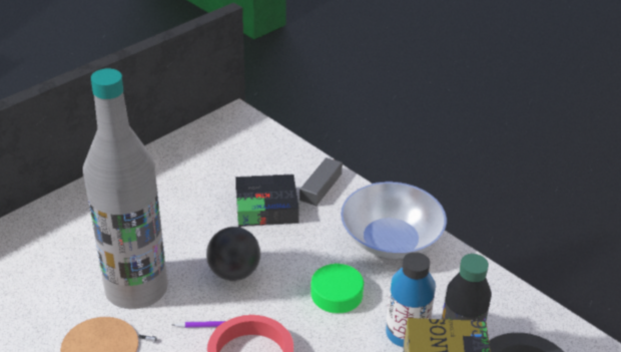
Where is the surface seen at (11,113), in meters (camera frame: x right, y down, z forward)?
(-0.368, -0.076, 1.141)

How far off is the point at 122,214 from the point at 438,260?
1.343 feet

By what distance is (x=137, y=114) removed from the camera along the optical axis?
1293 millimetres

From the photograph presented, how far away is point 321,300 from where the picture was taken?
1.082 metres

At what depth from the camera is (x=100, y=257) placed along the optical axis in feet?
3.454

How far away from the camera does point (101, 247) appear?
3.400 ft

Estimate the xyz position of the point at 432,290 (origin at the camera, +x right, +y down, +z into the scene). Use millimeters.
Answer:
(135, 127, 1005)

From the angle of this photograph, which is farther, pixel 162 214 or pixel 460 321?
pixel 162 214

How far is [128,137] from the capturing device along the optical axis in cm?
96.4

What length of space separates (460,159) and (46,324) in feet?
4.695

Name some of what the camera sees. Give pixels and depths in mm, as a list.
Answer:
- cylinder (337, 288): 1088 mm
- ball (233, 254): 1083 mm

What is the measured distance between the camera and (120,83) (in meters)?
0.926

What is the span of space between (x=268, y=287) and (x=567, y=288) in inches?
41.18

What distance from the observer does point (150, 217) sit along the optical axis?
101.8 centimetres

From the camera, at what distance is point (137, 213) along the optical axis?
0.999 meters

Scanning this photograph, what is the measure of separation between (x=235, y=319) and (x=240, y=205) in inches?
7.68
